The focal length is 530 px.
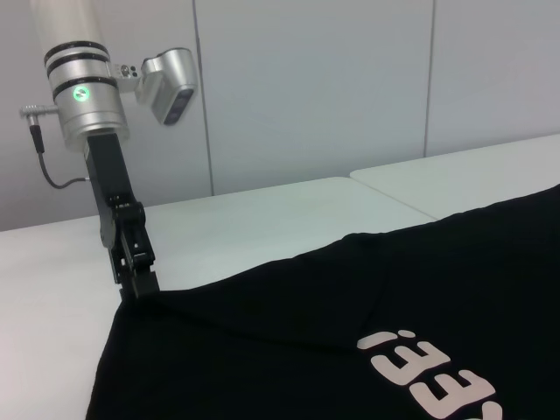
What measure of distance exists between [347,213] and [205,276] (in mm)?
242

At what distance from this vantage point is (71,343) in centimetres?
45.1

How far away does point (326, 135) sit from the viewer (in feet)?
2.957

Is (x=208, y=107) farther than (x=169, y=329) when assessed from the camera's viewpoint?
Yes

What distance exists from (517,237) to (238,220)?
345 millimetres

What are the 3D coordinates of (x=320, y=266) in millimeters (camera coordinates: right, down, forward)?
(37, 58, 558)

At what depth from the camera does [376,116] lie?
0.923 metres

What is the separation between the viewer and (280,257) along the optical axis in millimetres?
593

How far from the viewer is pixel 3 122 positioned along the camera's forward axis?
2.393 feet

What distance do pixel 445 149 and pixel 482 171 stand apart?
0.139 metres

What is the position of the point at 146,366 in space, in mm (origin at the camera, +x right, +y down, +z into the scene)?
(-107, 119, 411)

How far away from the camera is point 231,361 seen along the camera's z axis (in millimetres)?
412

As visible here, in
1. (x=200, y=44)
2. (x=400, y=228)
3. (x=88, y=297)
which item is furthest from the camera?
(x=200, y=44)

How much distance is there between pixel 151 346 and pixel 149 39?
48.6 cm

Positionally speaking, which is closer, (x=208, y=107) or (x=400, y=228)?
(x=400, y=228)

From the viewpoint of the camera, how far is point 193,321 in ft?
1.529

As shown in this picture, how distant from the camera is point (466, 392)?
36.7cm
